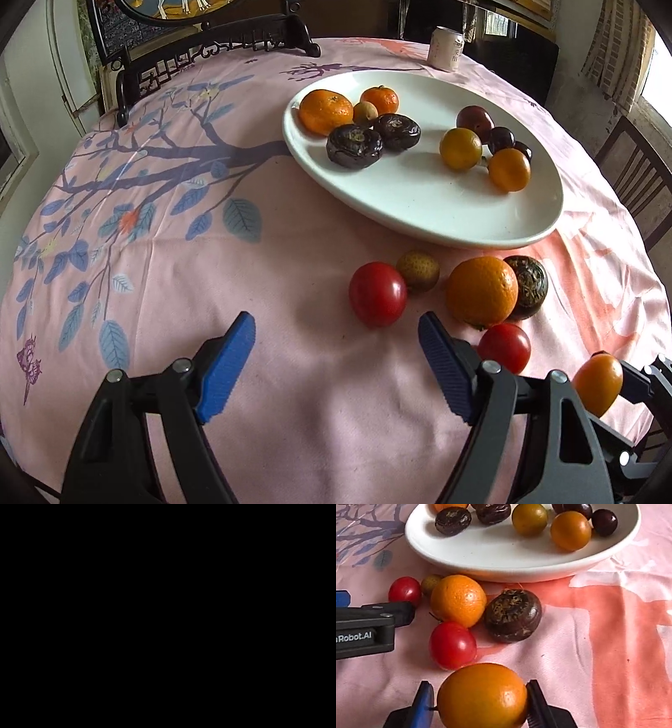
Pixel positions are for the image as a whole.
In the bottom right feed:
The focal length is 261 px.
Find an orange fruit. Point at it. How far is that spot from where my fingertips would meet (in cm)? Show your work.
Where the fingertips would meet: pixel (483, 693), depth ≈ 12.9 cm
Orange fruit: pixel (483, 702), depth ≈ 10.1 cm
Forward = object depth - fingertip depth = 10.1 - 12.9 = -2.8 cm
Right of the fingertips ≈ 0.0 cm
Down from the fingertips ≈ -0.4 cm
Total distance = √(forward² + right² + down²) = √((-2.8)² + 0.0² + (-0.4)²) = 2.8 cm
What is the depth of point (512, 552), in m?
0.24
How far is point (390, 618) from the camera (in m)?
0.13
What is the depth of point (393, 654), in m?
0.20
